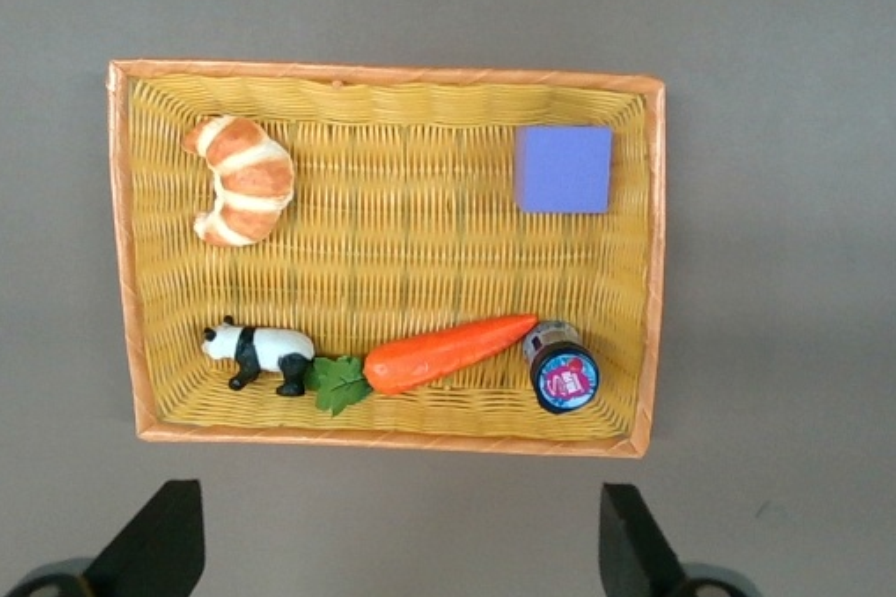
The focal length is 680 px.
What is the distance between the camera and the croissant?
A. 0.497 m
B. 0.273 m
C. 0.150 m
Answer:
A
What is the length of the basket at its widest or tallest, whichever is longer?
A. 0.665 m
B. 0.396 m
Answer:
B
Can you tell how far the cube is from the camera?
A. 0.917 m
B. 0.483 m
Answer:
B
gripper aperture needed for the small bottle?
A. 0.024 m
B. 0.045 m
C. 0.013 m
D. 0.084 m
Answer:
B
